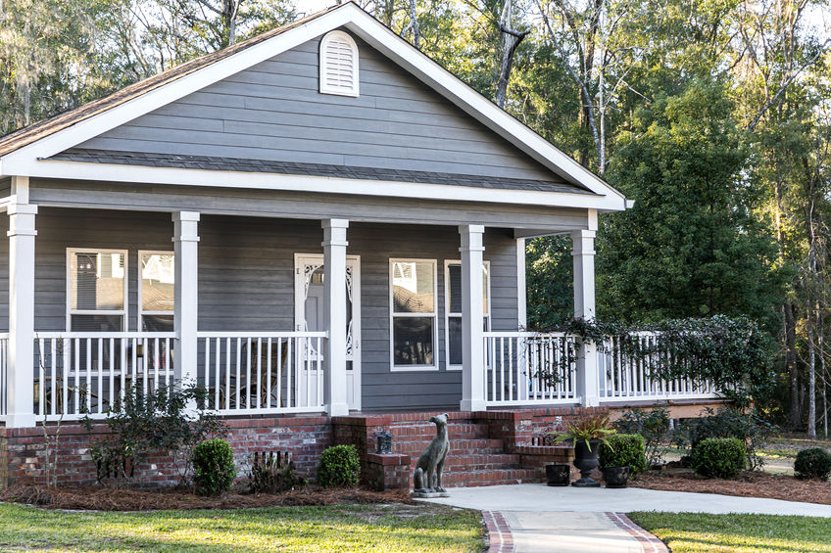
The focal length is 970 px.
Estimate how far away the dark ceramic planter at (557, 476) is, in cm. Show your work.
Endpoints: (545, 474), (570, 474)
True span: about 31.0 cm
Span in the image = 570 - 545 = 25 px
Distance = focal length * true span / span in the image = 970 * 31.0 / 25 = 1202.8 cm
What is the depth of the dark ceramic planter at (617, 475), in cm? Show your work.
Endpoints: (602, 476), (628, 476)
True span: about 32.5 cm
Span in the image = 628 - 602 = 26 px
Distance = focal length * true span / span in the image = 970 * 32.5 / 26 = 1212.5 cm
